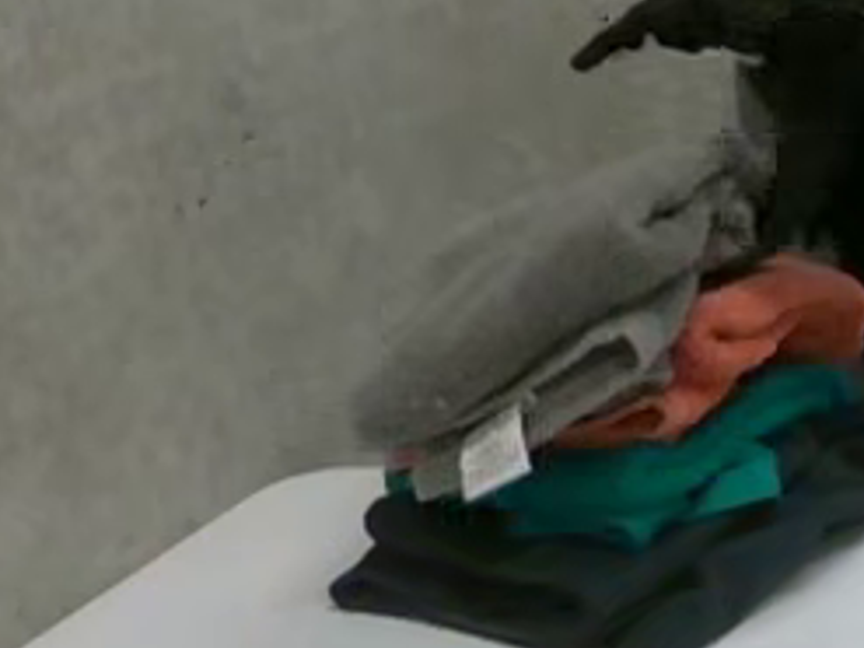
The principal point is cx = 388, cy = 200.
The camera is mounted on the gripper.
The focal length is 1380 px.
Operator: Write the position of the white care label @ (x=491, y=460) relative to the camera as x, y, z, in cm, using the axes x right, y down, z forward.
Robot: 4.6, 11.6, 61.6
